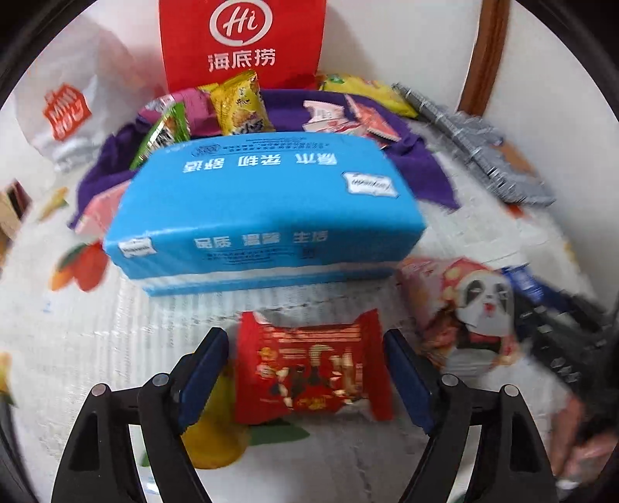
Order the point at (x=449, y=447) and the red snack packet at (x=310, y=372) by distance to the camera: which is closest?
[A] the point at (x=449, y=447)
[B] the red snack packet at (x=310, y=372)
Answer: [A]
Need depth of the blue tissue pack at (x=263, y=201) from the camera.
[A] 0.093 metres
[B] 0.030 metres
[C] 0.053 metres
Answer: [A]
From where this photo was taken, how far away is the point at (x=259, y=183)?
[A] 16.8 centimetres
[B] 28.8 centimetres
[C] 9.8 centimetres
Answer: [C]
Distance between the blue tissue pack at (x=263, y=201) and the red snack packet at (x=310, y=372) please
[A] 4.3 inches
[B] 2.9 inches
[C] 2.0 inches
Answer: [B]
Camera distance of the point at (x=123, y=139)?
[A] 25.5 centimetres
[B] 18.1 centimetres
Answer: [B]
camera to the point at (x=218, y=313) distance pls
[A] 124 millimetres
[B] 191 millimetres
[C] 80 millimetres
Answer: [A]
